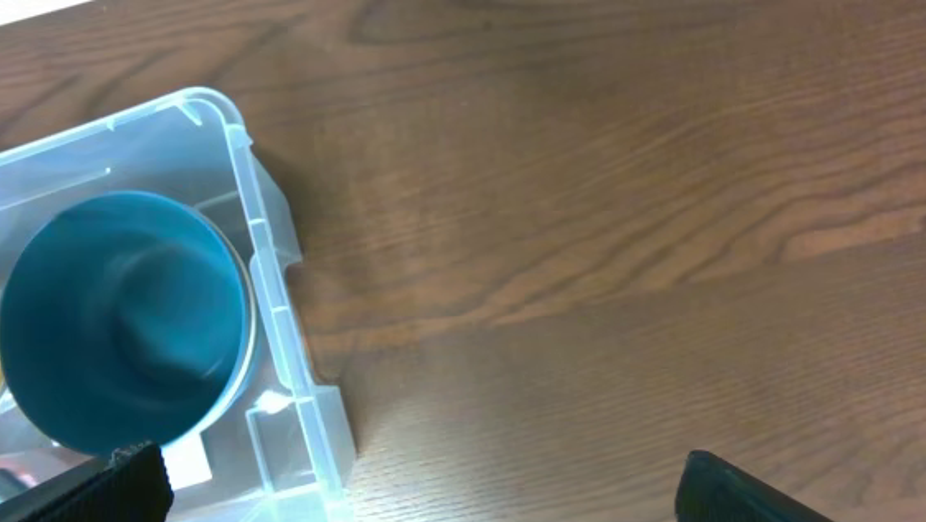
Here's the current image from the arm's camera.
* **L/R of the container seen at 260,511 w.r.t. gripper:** left
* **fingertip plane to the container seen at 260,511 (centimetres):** 23.0
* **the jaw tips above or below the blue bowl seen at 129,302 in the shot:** below
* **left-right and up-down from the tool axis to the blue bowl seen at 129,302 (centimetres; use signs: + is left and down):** [+21.5, +9.9]
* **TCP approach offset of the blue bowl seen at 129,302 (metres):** 0.284
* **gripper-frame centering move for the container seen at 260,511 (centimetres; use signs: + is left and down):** [+12.0, +25.0]
